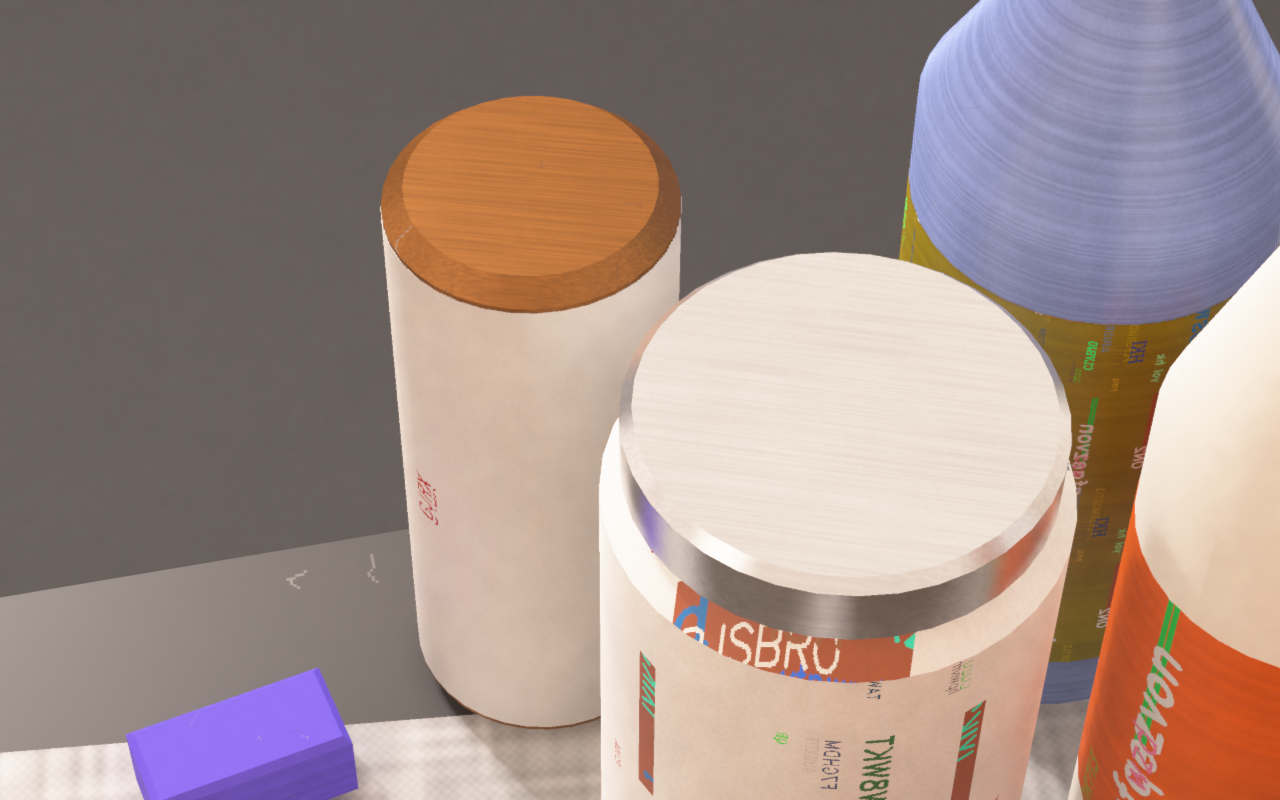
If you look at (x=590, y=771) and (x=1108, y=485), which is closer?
(x=1108, y=485)

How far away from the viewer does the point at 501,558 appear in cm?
52.5

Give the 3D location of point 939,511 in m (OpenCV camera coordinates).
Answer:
(0.045, 0.017, 0.421)

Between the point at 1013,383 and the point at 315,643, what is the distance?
0.20m

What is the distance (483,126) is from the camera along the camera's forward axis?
49.6 cm

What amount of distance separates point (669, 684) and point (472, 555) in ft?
0.30

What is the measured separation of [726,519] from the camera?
16.54 inches

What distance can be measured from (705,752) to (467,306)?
87 millimetres

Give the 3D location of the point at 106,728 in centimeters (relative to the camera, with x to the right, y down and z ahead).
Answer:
(-11.0, 6.8, 57.2)

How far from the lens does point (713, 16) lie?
1.64 m

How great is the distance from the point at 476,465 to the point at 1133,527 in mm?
121

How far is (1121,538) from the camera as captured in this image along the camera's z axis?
537mm

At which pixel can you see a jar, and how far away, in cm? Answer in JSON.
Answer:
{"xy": [831, 540], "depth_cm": 41.8}

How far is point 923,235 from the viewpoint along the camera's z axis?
505mm

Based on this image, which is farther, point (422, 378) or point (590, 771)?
point (590, 771)

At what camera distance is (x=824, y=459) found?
1.404 ft

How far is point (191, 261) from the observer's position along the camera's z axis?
59.24 inches
